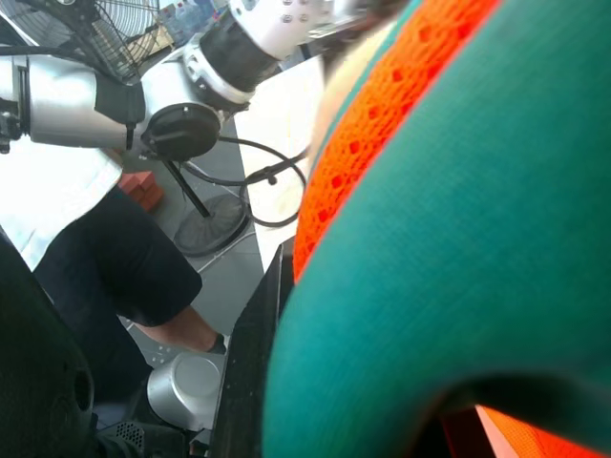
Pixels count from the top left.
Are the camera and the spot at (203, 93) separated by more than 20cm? Yes
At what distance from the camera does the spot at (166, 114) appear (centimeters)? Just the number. 30.0
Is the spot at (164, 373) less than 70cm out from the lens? Yes
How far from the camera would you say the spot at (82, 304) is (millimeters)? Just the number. 549
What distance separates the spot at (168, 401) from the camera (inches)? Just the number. 15.5
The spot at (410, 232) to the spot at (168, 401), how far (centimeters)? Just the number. 41.7
